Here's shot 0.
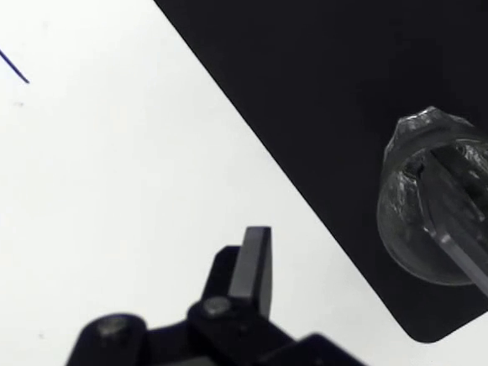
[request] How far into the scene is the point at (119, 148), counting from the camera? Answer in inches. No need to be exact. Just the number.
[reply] 16
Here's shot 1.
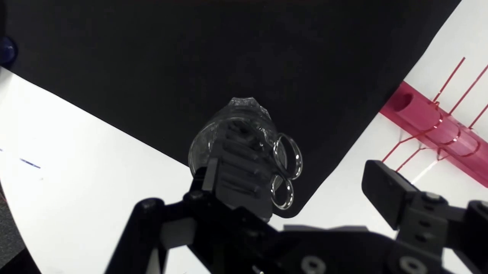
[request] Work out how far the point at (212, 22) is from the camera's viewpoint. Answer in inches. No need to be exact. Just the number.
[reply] 11
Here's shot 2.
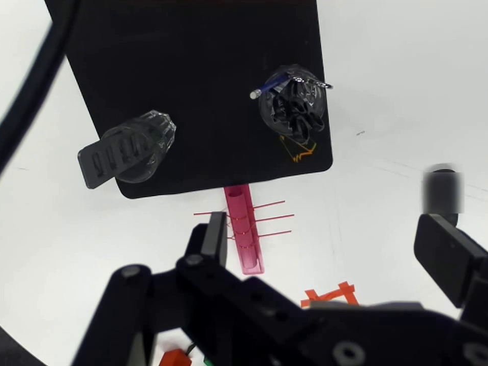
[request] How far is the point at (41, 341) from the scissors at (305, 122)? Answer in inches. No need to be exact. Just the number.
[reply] 33
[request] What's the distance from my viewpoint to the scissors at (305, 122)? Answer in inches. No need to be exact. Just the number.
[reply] 16
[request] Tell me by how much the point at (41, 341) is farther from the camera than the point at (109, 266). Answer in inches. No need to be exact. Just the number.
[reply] 5
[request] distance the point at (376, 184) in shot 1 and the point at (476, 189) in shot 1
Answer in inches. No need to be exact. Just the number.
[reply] 13
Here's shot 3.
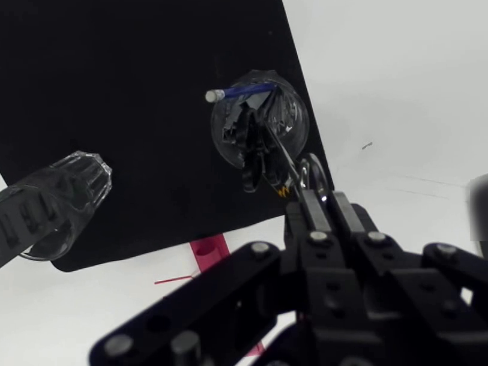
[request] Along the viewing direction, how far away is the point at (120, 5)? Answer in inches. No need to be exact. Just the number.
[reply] 16
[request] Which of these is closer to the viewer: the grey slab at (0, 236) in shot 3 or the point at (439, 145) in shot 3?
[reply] grey slab at (0, 236) in shot 3
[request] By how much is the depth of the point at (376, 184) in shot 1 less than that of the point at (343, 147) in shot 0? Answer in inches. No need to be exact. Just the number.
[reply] 10
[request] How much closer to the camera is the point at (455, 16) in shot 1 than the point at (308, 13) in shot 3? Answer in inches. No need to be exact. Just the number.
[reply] 4
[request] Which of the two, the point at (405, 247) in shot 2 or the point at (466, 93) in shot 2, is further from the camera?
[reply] point at (405, 247) in shot 2
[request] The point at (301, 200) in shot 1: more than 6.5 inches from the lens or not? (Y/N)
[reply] Y
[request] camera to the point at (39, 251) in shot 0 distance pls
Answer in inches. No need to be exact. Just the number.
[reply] 18
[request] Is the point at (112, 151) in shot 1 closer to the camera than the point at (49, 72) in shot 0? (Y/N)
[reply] Y
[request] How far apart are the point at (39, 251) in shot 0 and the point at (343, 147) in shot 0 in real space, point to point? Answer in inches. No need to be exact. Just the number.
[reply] 9
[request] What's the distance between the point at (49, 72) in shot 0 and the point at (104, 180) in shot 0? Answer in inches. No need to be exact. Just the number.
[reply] 3
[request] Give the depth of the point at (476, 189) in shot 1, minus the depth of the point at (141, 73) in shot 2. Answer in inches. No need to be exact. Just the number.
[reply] -7
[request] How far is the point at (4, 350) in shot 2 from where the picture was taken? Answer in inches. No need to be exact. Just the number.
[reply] 93
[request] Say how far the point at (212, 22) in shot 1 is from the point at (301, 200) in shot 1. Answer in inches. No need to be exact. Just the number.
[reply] 10
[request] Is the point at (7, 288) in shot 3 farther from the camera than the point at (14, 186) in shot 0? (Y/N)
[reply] Y
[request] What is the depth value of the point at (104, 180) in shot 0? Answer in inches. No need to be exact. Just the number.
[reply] 17
